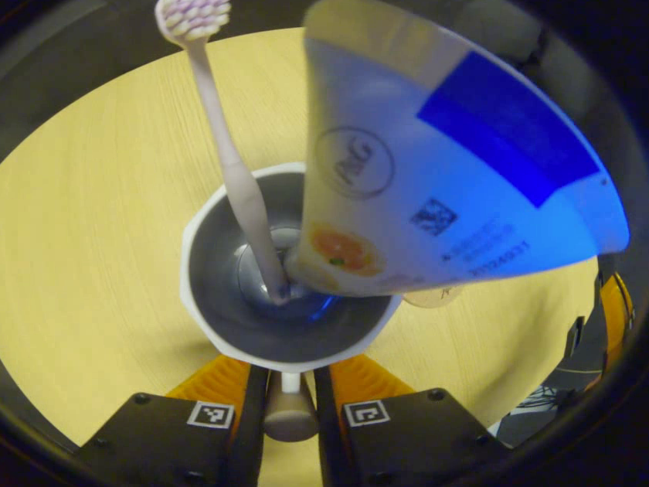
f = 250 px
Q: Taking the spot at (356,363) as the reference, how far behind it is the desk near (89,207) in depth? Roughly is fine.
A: 4 cm
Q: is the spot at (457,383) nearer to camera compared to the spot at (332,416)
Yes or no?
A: no
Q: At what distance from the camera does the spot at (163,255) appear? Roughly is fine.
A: 16 cm
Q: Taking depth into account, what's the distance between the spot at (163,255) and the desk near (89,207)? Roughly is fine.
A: 11 cm
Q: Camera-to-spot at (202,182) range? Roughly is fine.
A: 18 cm
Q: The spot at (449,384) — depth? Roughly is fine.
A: 18 cm
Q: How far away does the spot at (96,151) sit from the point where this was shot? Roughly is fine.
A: 16 cm
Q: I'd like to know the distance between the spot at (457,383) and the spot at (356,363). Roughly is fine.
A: 18 cm
